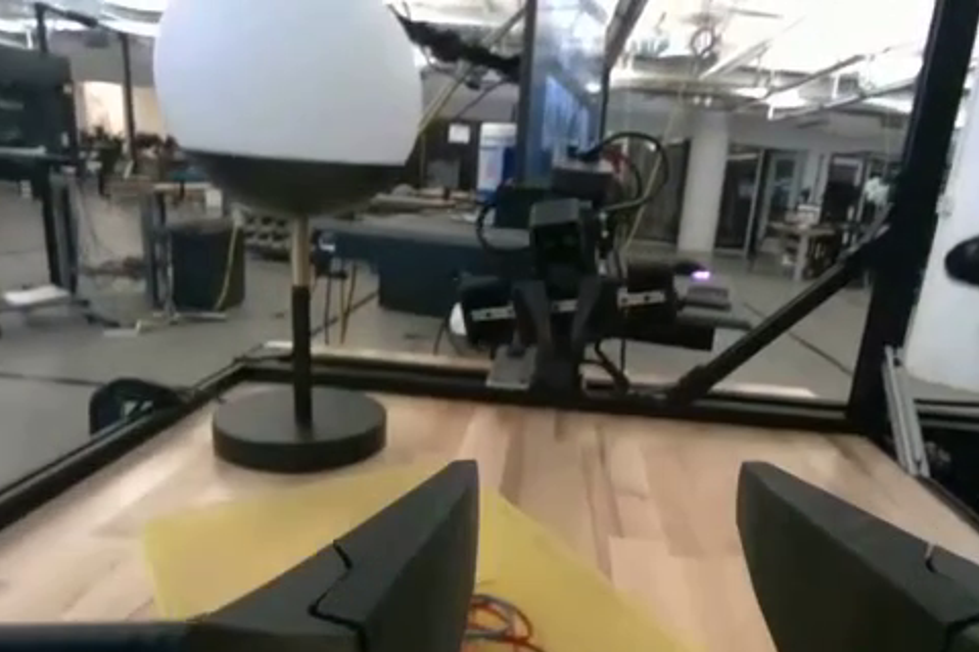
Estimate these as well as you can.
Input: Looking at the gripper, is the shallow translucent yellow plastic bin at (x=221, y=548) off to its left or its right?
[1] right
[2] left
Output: 2
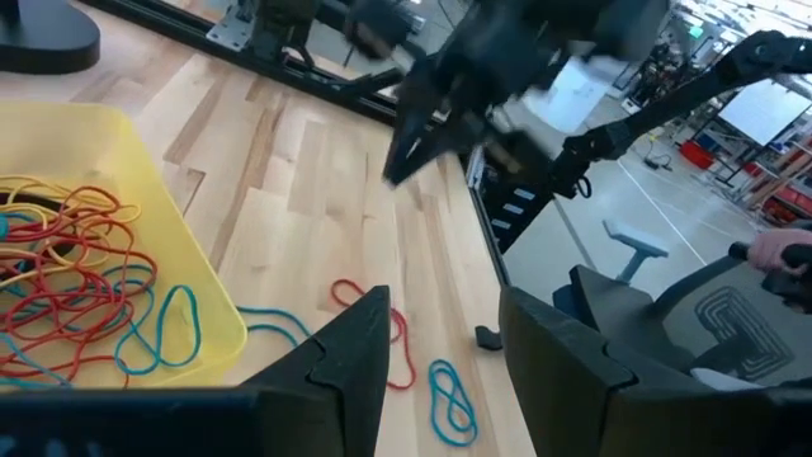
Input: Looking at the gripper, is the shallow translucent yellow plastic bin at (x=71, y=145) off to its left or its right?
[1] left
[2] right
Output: 1
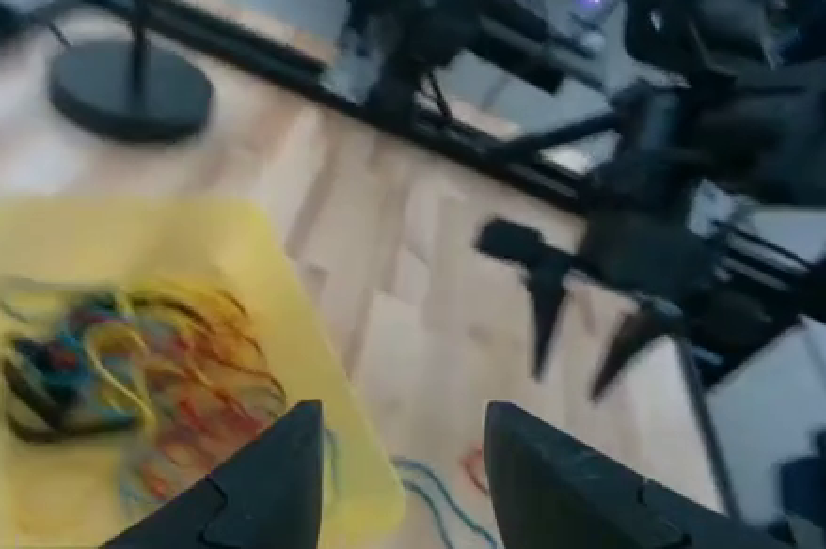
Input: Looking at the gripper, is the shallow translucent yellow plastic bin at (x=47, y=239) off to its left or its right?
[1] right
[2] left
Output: 2
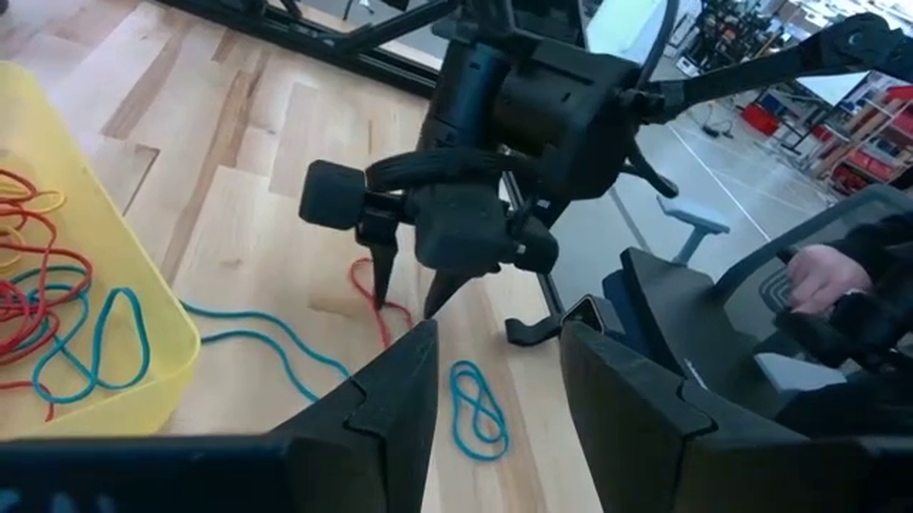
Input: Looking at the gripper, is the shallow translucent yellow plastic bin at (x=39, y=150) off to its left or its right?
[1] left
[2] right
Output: 1
